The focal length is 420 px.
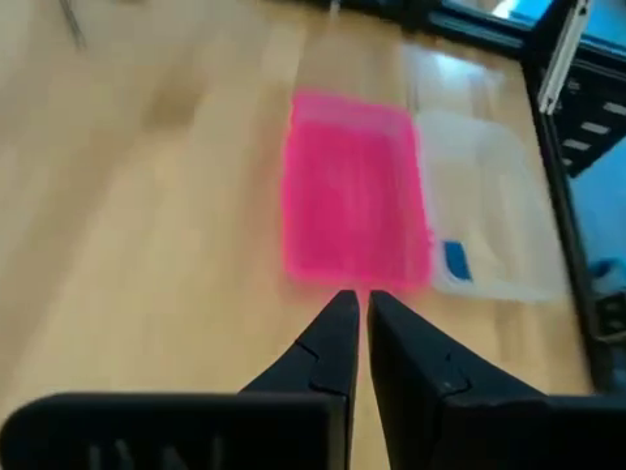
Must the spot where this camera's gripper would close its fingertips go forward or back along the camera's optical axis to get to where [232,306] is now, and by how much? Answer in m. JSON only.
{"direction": "forward", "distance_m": 0.241}

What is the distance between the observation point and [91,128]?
0.41 m

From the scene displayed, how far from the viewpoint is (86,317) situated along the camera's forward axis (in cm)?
32.1

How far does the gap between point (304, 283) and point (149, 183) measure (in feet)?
0.56

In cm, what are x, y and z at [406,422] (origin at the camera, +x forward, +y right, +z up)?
(7.1, 1.6, -3.2)

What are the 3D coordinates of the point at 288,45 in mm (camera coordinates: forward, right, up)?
(534, -30, 239)

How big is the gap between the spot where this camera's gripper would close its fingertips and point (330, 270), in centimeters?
27.6

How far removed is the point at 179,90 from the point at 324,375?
0.45 meters

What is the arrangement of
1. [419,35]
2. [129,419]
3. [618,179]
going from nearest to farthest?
1. [129,419]
2. [419,35]
3. [618,179]

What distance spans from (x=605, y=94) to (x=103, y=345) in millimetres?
777

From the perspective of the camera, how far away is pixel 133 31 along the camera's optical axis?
0.48 metres

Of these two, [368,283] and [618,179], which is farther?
[618,179]

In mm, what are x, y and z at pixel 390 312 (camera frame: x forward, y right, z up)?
(89, 16, -16)

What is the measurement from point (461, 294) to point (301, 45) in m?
0.36

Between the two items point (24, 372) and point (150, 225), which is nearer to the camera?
point (24, 372)

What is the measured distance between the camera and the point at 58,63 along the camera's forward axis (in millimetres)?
438

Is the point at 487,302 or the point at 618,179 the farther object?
the point at 618,179

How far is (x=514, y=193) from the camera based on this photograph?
1.611 ft

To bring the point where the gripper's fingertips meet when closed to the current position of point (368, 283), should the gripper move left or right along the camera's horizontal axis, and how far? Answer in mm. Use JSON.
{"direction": "right", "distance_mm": 38}

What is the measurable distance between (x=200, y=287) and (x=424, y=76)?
41.3cm

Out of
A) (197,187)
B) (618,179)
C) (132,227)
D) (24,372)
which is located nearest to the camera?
(24,372)

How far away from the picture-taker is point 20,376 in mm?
292

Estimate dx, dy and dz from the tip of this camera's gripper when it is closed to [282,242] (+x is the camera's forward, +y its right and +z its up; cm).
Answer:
(28.1, -4.1, 1.4)

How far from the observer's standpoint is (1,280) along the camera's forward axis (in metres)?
0.32

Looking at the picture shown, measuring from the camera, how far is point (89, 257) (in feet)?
1.13

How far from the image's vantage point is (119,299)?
0.33 m

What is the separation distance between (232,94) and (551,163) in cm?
40.3
